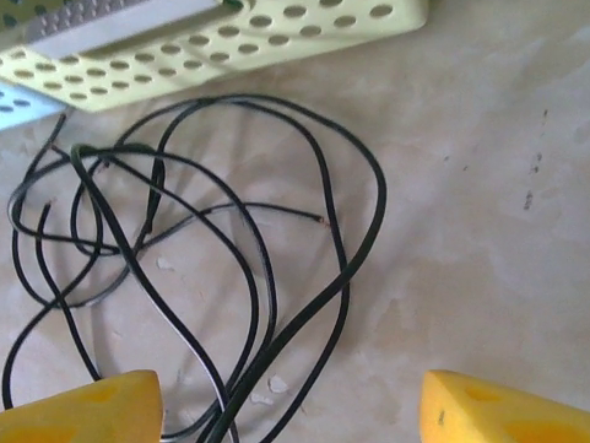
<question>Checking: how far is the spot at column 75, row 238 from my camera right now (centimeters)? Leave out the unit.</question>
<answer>26.2</answer>
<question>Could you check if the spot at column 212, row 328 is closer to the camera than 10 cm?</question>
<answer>No.</answer>
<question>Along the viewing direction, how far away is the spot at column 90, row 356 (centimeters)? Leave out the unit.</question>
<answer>24.5</answer>
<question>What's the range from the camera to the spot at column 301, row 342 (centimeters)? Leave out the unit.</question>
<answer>19.9</answer>
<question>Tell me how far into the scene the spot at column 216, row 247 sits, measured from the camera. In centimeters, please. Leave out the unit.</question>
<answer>22.4</answer>
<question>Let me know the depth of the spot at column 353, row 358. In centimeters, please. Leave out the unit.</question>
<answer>18.8</answer>
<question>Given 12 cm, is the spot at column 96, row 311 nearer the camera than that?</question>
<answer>No.</answer>
